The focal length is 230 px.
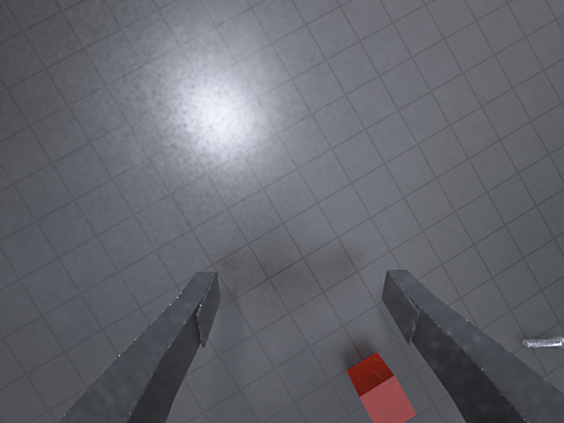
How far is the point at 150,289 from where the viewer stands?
0.441 ft

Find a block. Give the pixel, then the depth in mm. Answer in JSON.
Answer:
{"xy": [380, 391], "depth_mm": 121}

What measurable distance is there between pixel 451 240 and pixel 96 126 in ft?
0.747

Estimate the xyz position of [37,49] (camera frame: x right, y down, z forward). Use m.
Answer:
(-0.142, -0.094, 0.131)

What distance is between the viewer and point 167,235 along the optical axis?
13.5 centimetres

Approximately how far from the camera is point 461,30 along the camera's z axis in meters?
0.145

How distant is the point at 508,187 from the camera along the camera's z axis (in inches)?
5.76

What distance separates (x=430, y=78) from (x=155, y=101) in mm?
171

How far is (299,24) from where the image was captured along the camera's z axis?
0.457 feet

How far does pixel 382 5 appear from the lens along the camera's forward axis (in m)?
0.142

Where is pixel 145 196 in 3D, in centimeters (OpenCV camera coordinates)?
(-8.1, -0.9, 13.4)

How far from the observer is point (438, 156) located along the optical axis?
14.4 cm

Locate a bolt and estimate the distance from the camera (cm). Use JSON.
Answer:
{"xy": [545, 342], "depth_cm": 14.3}

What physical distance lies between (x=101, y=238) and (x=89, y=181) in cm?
3.4

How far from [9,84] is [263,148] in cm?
15.0

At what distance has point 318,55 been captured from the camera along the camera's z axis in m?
0.140
